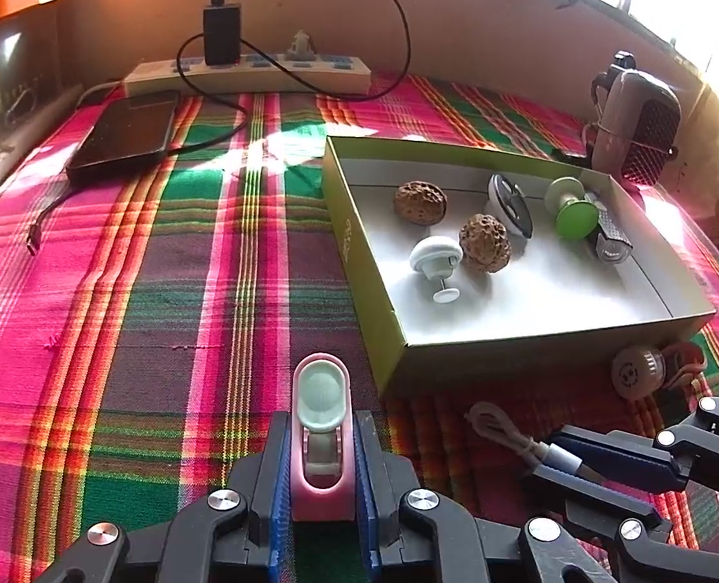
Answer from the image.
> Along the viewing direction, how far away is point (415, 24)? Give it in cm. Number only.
43.4
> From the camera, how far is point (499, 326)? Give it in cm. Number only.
18.5
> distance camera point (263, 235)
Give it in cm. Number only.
20.3
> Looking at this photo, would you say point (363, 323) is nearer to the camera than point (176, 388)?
Nope.
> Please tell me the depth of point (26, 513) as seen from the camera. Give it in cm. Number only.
8.7
